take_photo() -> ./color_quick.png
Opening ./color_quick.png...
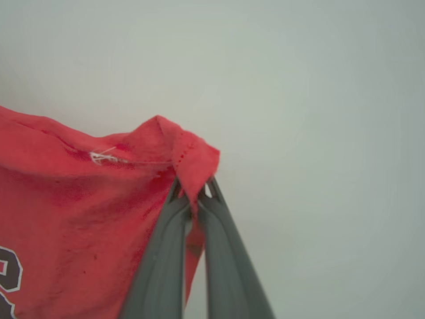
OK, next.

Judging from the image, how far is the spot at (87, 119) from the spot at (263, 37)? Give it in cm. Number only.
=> 24.9
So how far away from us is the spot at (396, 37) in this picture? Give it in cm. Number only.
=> 27.3
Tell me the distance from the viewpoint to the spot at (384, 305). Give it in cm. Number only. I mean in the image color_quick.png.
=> 32.3
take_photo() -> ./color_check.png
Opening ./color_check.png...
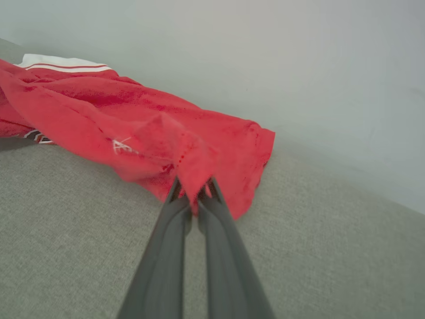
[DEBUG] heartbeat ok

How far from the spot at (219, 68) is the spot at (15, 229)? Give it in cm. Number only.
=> 39.2
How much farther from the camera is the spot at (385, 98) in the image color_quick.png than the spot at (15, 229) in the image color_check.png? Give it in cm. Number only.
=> 11.6
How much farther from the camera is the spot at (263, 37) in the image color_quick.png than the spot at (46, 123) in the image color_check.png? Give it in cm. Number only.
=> 11.5
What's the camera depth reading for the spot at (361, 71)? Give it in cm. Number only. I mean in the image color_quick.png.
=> 27.9
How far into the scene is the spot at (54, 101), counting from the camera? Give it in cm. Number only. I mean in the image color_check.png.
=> 17.0
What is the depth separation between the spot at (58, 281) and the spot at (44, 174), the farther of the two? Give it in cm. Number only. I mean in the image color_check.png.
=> 5.1
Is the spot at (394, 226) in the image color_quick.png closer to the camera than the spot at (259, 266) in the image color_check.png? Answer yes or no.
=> No
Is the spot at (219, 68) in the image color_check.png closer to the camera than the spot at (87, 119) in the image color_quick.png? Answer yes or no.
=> No
